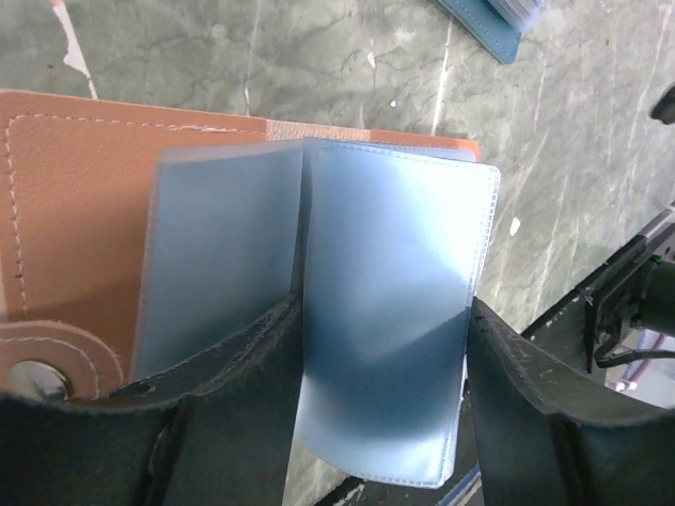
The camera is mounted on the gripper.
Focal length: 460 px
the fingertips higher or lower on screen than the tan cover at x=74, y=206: lower
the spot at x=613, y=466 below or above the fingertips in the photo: below
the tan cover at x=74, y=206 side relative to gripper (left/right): left
